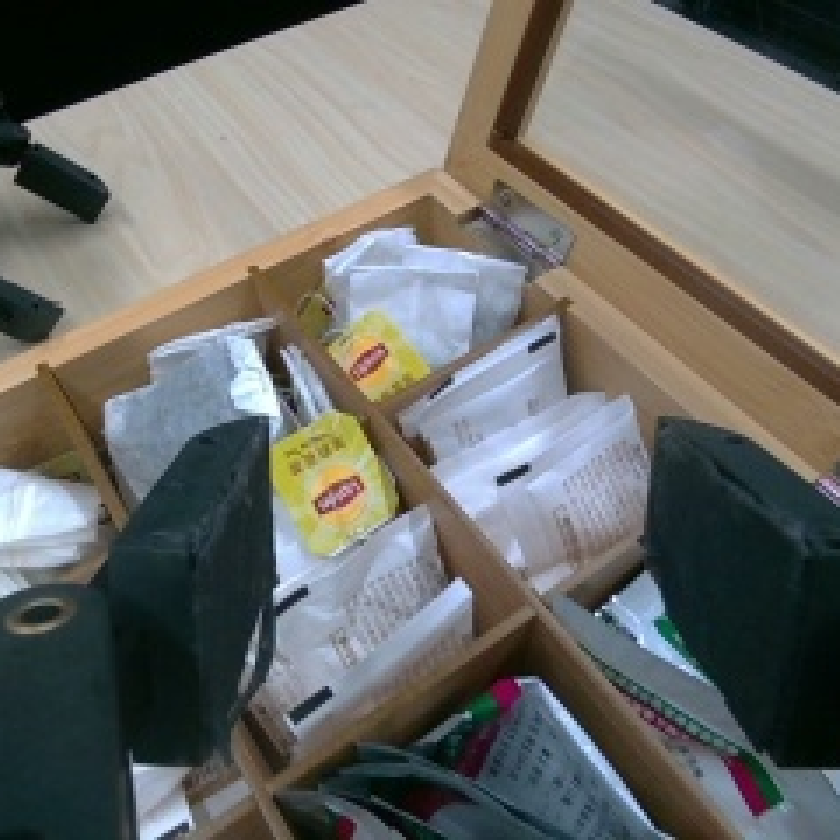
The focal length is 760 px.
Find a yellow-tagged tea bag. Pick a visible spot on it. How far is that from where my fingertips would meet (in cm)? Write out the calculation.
Where the fingertips would meet: at (454, 463), depth ~ 11.2 cm
Yellow-tagged tea bag: at (330, 481), depth ~ 19.9 cm
Forward = object depth - fingertip depth = 19.9 - 11.2 = 8.7 cm
Right of the fingertips ~ -2.5 cm
Down from the fingertips ~ 1.0 cm
Straight-line distance = sqrt(forward**2 + right**2 + down**2) = sqrt(8.7**2 + (-2.5)**2 + 1.0**2) = 9.1 cm
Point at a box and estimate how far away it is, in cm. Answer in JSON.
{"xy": [768, 215], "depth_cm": 36.1}
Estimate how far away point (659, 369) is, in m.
0.211
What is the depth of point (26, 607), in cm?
6.6
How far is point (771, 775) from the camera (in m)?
0.151
